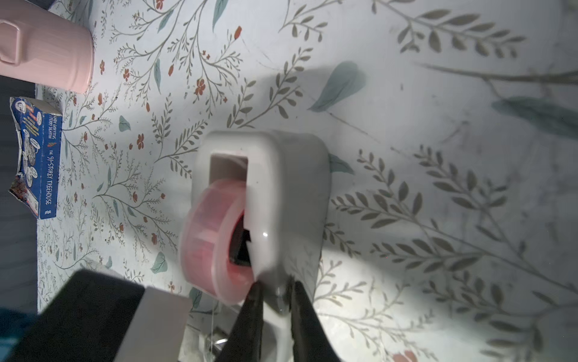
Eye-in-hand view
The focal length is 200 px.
the depth at pixel <144, 68>?

about 21.6 cm

Give the depth of pixel <362, 256> relative to the camera.

about 10.7 cm

Find the distance between pixel <295, 172> and the camera.

about 8.3 cm

Please verify whether the lens is less than 20 cm from pixel <225, 189>. Reply YES or NO.

YES

What distance is pixel <43, 287> from the camera at?

about 48.6 cm

ok so pixel <375, 339> and pixel <514, 108>, which one is further away from the camera in this shot

pixel <375, 339>

